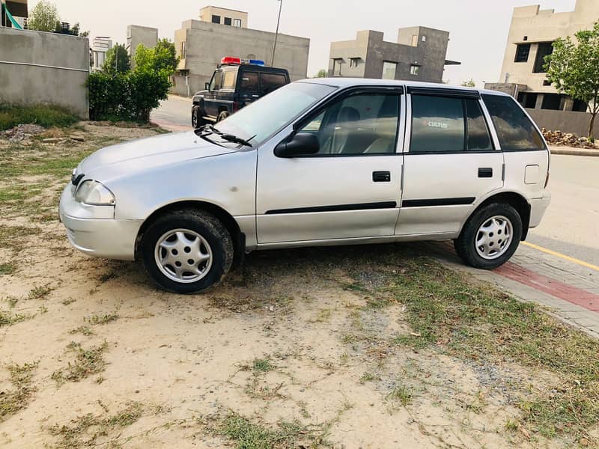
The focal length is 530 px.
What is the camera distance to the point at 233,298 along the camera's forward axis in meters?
4.29

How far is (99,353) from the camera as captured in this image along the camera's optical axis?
3.32 meters

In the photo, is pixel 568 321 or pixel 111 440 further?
pixel 568 321

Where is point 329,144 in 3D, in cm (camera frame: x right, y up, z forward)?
(26, 69, 457)

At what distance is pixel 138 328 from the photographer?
369 centimetres

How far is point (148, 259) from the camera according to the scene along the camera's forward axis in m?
4.15

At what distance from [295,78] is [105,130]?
44.9m

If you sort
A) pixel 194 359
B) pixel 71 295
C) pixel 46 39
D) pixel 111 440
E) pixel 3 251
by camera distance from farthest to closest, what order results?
pixel 46 39 > pixel 3 251 > pixel 71 295 > pixel 194 359 > pixel 111 440

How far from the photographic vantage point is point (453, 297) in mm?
4570

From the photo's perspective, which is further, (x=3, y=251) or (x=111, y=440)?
(x=3, y=251)

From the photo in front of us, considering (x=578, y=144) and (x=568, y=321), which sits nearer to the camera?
(x=568, y=321)

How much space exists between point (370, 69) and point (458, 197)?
6101cm

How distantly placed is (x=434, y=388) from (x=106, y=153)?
3.36m

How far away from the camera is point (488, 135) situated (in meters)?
5.16

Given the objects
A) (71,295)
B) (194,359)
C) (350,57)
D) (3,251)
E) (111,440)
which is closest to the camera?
(111,440)

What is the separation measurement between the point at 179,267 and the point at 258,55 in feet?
202

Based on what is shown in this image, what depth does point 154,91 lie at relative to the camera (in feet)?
57.4

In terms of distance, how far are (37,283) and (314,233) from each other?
231 cm

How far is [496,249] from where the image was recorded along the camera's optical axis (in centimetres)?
545

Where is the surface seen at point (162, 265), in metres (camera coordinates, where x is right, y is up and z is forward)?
(-1.09, -0.32, 4.20)

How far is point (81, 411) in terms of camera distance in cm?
277

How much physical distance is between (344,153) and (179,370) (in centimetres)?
233

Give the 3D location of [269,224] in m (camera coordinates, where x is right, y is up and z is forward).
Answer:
(-0.25, 0.00, 4.39)
